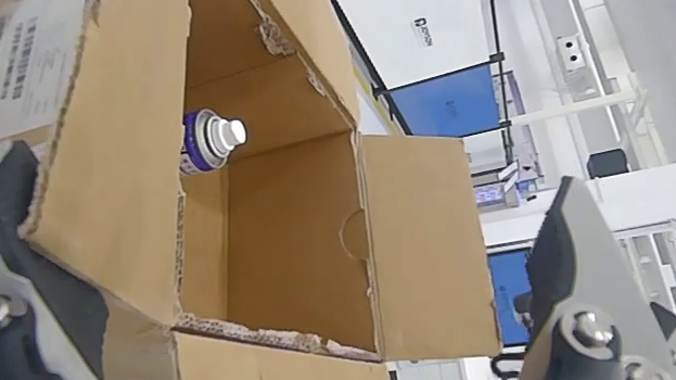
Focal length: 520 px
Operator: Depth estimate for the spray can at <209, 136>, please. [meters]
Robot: about 0.377m
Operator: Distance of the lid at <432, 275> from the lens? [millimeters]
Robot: about 501mm
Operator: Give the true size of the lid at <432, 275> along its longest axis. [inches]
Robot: about 8.7in
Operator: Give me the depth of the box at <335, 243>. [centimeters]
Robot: about 52.1cm
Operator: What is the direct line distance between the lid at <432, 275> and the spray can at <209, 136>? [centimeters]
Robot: about 26.3cm
